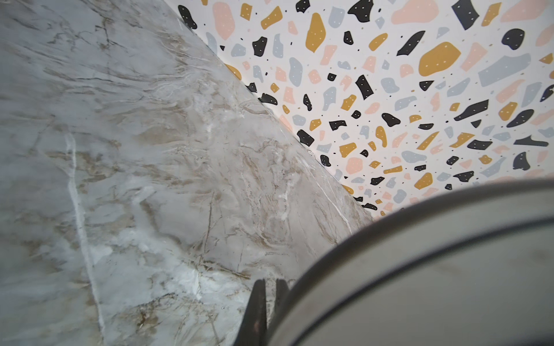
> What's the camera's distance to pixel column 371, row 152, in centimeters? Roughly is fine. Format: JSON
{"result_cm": 57}
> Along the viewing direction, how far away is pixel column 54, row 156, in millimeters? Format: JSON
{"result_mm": 209}
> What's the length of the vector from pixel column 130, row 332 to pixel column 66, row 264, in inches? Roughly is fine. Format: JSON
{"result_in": 3}
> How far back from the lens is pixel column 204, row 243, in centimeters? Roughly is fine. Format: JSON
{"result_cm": 28}
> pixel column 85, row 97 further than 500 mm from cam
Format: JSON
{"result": false}
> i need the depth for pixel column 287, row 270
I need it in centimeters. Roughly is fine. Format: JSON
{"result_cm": 35}
